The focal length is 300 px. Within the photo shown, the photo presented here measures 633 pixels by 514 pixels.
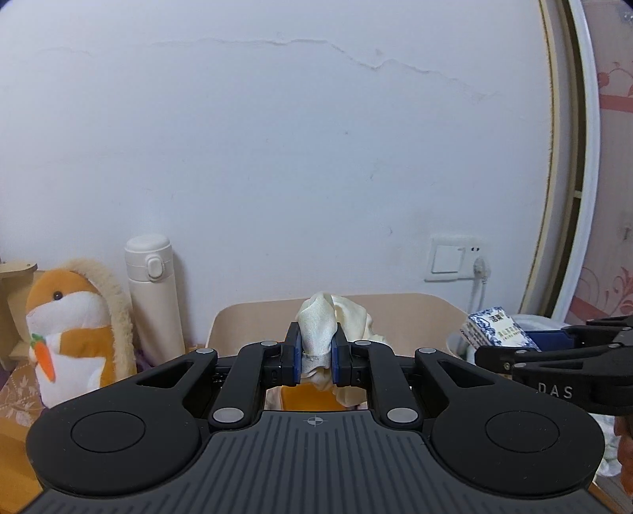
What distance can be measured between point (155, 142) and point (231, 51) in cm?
15.9

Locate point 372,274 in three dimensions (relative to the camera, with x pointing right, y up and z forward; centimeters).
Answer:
(9.5, -2.4, 48.2)

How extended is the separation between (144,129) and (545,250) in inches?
34.91

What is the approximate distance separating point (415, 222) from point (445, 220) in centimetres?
6.9

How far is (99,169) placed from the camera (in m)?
0.307

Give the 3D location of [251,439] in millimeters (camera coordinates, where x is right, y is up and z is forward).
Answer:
(-13, -37, 52)

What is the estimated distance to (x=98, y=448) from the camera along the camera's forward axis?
0.040 meters

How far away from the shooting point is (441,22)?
363mm

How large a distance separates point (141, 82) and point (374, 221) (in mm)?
400

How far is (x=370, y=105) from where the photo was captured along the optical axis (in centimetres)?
38.9

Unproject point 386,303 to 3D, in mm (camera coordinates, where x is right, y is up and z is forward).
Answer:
(93, -57, 378)

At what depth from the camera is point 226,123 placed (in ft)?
1.129

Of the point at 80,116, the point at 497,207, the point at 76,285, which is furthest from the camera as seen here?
the point at 497,207

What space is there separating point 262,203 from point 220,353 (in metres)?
0.207

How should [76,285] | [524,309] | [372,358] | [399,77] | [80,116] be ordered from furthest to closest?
[524,309] > [399,77] > [80,116] > [76,285] > [372,358]

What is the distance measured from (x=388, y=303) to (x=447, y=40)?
1.537 feet

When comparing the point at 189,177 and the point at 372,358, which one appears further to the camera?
the point at 189,177

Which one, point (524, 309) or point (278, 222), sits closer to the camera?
point (278, 222)

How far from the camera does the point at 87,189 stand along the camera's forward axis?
12.18 inches

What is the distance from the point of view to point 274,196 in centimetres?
39.6

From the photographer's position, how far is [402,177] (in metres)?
0.441

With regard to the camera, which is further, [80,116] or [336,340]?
[80,116]

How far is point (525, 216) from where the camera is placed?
22.17 inches
